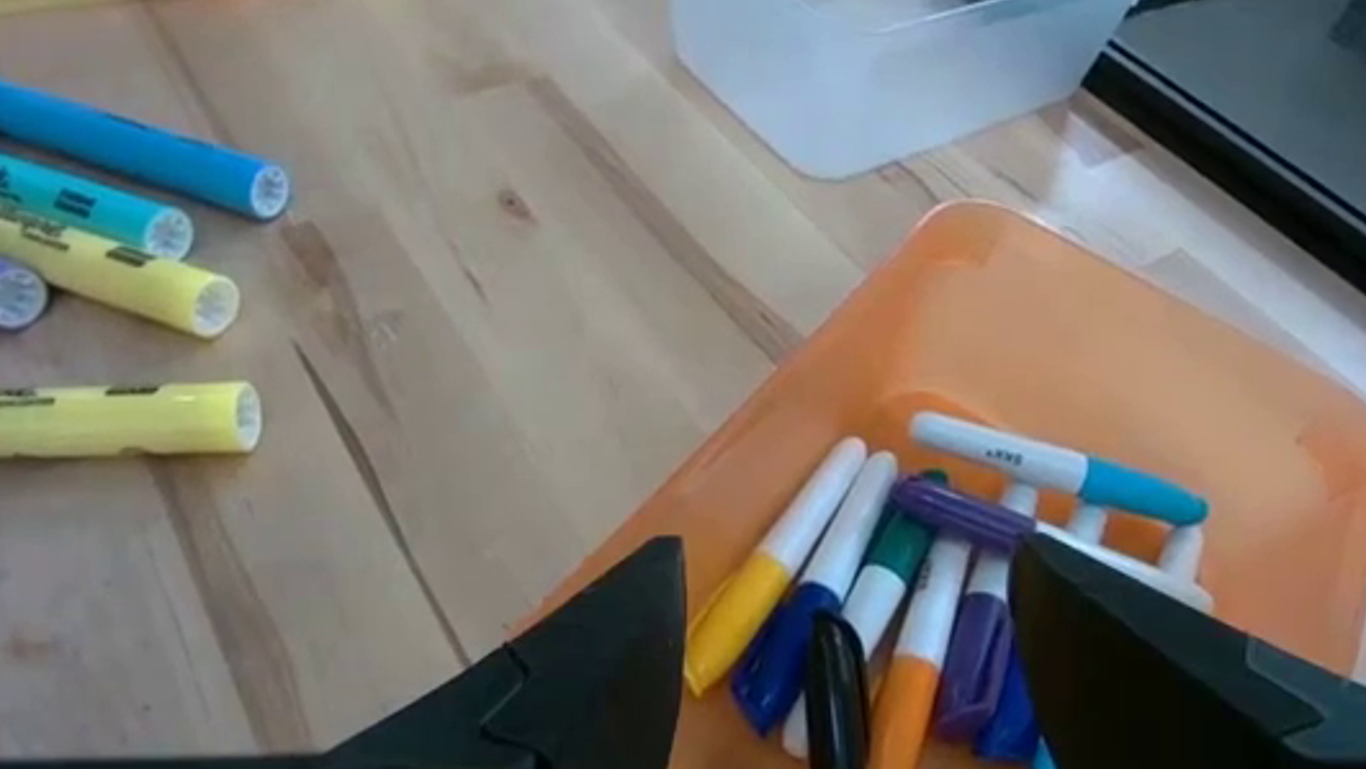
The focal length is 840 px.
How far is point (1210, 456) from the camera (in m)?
0.24
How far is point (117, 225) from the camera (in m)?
0.24
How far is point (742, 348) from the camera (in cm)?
27.5
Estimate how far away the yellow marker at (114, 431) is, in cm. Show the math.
Physical size: about 1.7 cm
Opposite edges: (113, 388), (115, 455)
Size in the image = sqrt((115 - 113)^2 + (455 - 388)^2) = 67 px
Depth = focal length * physical size / size in the image = 840 * 1.7 / 67 = 21.3 cm
